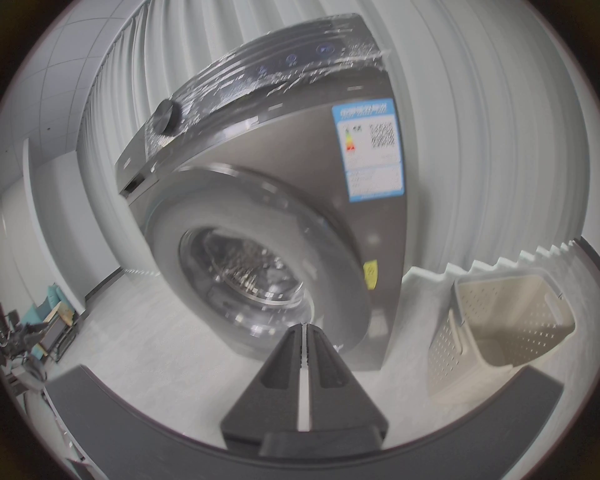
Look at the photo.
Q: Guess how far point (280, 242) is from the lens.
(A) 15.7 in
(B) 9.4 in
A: B
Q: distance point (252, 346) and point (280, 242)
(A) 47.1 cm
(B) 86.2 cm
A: A
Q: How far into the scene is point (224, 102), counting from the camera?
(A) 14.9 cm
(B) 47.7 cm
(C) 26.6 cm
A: A
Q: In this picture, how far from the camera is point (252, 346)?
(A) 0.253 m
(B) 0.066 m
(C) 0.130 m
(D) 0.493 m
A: D
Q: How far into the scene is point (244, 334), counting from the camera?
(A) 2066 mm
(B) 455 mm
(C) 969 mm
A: B
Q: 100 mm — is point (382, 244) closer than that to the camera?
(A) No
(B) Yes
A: A
